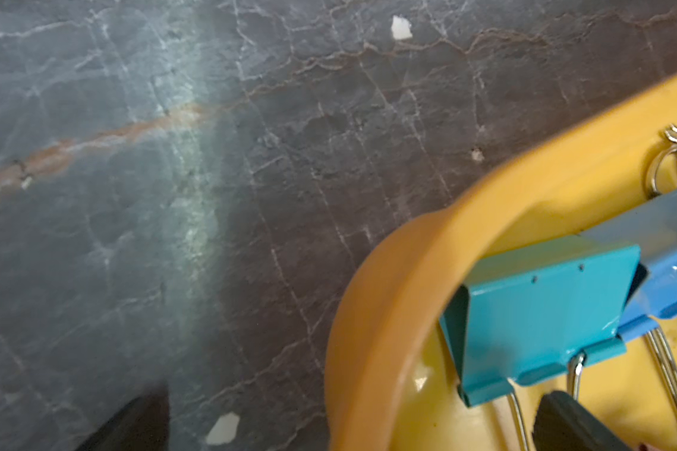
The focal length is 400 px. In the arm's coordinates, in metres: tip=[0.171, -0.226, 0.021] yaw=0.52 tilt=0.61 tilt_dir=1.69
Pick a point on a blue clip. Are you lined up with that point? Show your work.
Blue clip: at (534, 306)
Where the gripper would land if it went straight down: (336, 387)
Offset right in the image ≈ 0.045 m
Offset up in the image ≈ 0.023 m
Image right, in the arm's axes = (cos(yaw), sin(yaw)) = (cos(0.52), sin(0.52)) = (0.868, 0.497)
Image up, in the arm's axes = (-sin(yaw), cos(yaw)) = (-0.497, 0.868)
Move = offset right * image right + offset up * image up = 0.045 * (0.868, 0.497) + 0.023 * (-0.497, 0.868) = (0.028, 0.042) m
Target = tip + move = (0.171, -0.226) + (0.028, 0.042) = (0.199, -0.184) m
Distance to move = sqrt(0.028^2 + 0.042^2) = 0.050 m
Lined up (within 0.02 m)? 0.050 >= 0.02, so no
